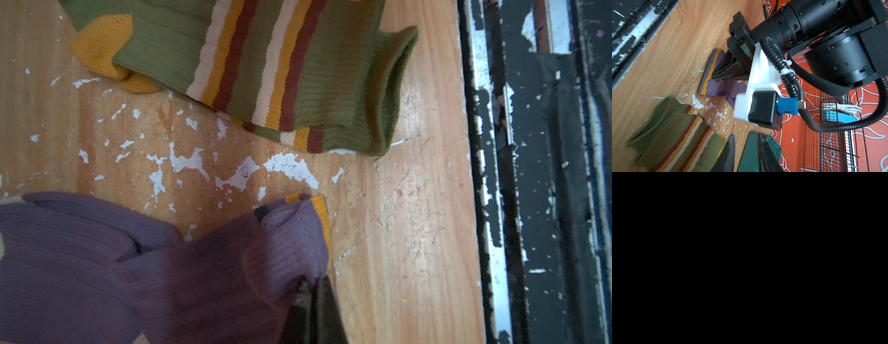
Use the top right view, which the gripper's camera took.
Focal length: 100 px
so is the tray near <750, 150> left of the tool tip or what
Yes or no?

no

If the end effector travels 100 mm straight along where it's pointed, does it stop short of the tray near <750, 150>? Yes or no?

yes

